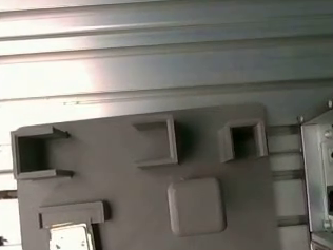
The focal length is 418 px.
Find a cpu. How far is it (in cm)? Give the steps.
Position in the image: (70, 245)
Edge pixels: (50, 248), (93, 241)
Size in pixels = √((93 - 50)² + (248 - 241)²) = 44 px
Real size ≈ 3.5 cm
Distance = focal length × real size / size in pixels = 418 × 3.5 / 44 = 33.2 cm
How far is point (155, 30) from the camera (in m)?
0.372
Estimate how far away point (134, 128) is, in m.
0.359
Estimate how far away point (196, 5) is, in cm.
37.4
